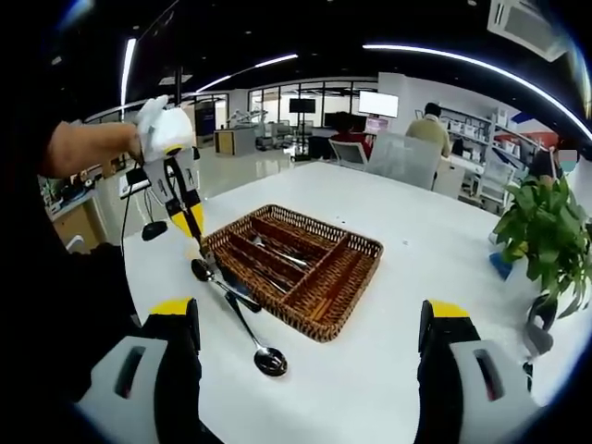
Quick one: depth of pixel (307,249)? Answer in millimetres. 448 mm
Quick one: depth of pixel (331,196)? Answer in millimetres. 807 mm
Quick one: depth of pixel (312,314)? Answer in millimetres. 310 mm
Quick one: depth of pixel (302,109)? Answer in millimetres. 4023 mm
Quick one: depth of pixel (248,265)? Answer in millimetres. 416 mm
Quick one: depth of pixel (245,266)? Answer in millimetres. 410 mm
